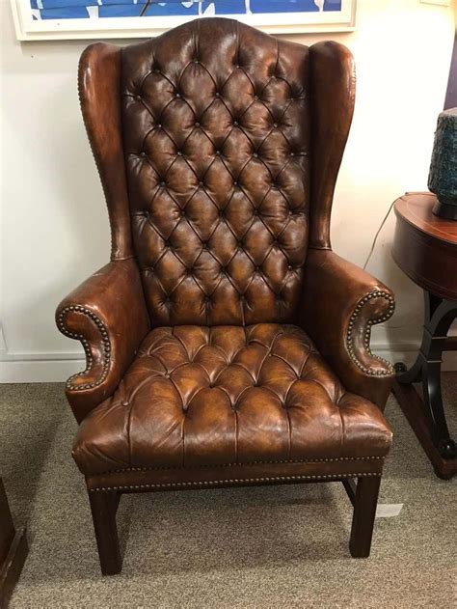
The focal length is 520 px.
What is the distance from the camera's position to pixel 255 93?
1509mm

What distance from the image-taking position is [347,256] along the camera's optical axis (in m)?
1.94

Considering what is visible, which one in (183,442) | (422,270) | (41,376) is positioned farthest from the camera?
(41,376)

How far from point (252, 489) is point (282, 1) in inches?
58.2

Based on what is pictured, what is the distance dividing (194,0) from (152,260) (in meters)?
0.79

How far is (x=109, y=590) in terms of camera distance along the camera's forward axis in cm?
127

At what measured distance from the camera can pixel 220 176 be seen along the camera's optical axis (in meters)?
1.53

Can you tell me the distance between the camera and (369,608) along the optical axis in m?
1.22

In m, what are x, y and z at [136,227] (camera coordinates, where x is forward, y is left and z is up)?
(1.55, 0.28, 0.23)

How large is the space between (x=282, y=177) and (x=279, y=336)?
47 cm

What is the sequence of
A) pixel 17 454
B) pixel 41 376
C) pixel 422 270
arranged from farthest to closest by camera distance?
pixel 41 376, pixel 17 454, pixel 422 270

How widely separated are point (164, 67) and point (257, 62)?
27 cm

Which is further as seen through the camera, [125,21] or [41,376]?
[41,376]

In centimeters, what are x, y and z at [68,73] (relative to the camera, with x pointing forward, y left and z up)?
(164, 51, 73)

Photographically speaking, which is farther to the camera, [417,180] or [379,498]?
[417,180]

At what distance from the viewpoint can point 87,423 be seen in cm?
116

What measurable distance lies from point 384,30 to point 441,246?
77 centimetres

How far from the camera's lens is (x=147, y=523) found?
146cm

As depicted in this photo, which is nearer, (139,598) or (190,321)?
(139,598)

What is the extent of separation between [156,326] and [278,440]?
0.62 meters

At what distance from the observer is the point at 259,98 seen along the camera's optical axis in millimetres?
1513

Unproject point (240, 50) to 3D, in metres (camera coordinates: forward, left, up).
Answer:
(1.48, -0.03, 0.72)

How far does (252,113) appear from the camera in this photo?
151cm
